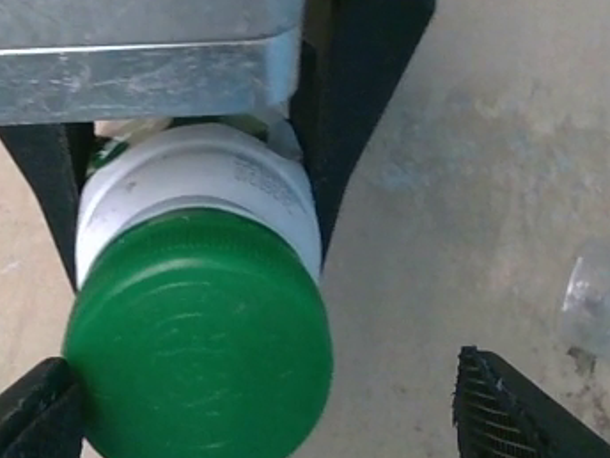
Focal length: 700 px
Q: I'd like the distance from the camera to the green cap at 199,345.
A: 10 cm
Q: From the camera's point of view, which is nearer: the spot at 156,89 or the spot at 27,174?
A: the spot at 156,89
Q: Between the spot at 0,242 and the spot at 513,77, what's closest to the camera?
A: the spot at 0,242
